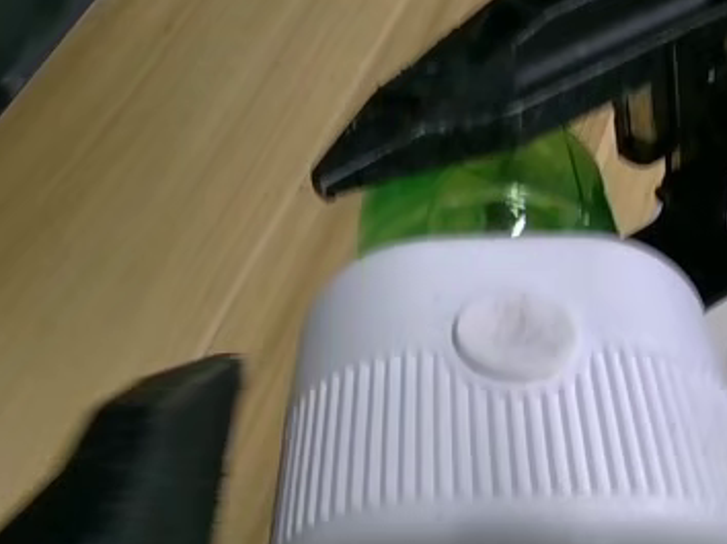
[INFO] the surface at column 265, row 325 farther than the surface at column 695, row 382 by: 242 millimetres
[INFO] lens-to-surface at column 196, row 99 distance: 321 millimetres
[INFO] nearer the camera, the surface at column 323, row 3 or the surface at column 105, row 187: The surface at column 105, row 187
[INFO] depth reading for the surface at column 715, row 530: 70 millimetres
[INFO] the surface at column 327, row 323 observed depth: 93 millimetres
